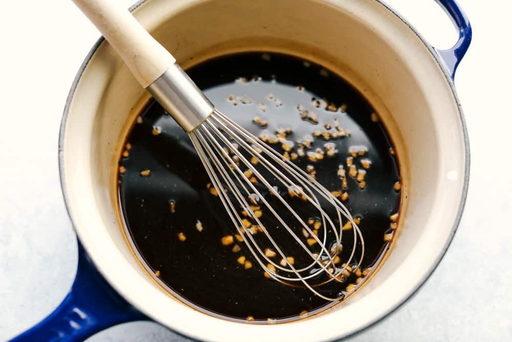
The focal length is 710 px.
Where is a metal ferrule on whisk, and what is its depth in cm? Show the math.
Location: (181, 98)
Opposite edges: (161, 75), (203, 122)
Size in the image = √((203 − 161)² + (122 − 75)²) = 63 px
Physical size ≈ 3.2 cm
Depth = focal length × physical size / size in the image = 710 × 3.2 / 63 = 36.1 cm
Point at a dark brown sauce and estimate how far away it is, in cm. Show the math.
Location: (194, 202)
Opposite edges: (143, 263), (364, 99)
Size in the image = √((364 − 143)² + (263 − 99)²) = 275 px
Physical size ≈ 16.1 cm
Depth = focal length × physical size / size in the image = 710 × 16.1 / 275 = 41.6 cm
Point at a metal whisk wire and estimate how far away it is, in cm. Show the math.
Location: (284, 176)
Opposite edges: (203, 122), (342, 296)
Size in the image = √((342 − 203)² + (296 − 122)²) = 223 px
Physical size ≈ 12.8 cm
Depth = focal length × physical size / size in the image = 710 × 12.8 / 223 = 40.8 cm
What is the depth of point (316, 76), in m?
0.437
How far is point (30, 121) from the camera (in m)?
0.455
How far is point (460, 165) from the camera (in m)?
0.354
